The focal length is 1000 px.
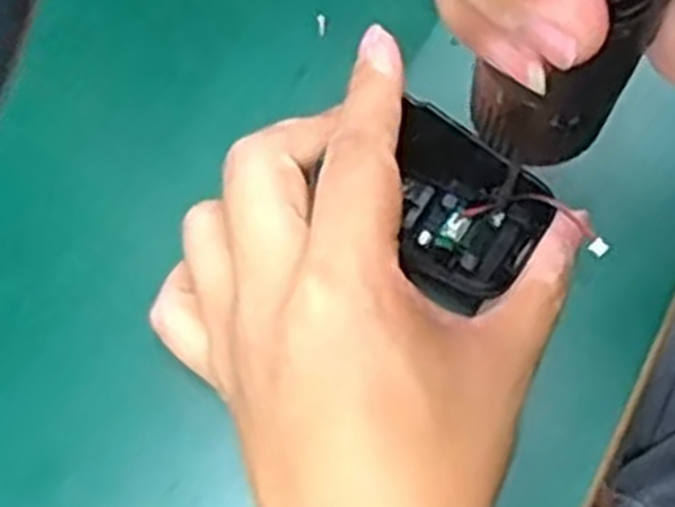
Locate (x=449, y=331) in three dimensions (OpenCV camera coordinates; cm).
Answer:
(3.1, 2.2, 28.1)

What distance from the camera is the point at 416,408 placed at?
0.875 ft

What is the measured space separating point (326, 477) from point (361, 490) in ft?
0.034

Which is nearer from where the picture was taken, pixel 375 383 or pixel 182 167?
pixel 375 383

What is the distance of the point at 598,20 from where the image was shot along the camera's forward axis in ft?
0.590

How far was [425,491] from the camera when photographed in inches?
10.43

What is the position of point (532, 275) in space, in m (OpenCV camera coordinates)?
(0.058, 0.007, 0.304)

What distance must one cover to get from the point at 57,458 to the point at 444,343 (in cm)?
14.0

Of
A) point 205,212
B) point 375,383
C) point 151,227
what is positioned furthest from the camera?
point 151,227

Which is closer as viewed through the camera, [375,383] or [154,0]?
[375,383]

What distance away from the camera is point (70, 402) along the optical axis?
0.329 meters

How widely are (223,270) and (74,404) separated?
0.077 metres

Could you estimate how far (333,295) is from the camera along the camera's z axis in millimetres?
263

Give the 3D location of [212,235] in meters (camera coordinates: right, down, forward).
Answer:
(-0.038, -0.006, 0.305)

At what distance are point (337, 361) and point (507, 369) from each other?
5.6cm

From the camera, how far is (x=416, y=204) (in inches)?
12.88

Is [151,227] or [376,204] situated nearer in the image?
[376,204]

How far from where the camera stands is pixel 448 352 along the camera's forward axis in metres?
0.275

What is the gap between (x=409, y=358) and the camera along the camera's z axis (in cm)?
26.7

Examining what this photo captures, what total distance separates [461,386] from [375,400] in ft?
0.090

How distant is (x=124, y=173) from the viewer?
347 millimetres

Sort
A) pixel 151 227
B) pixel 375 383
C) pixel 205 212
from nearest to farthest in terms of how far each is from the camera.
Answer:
pixel 375 383
pixel 205 212
pixel 151 227

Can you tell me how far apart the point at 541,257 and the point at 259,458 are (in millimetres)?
105
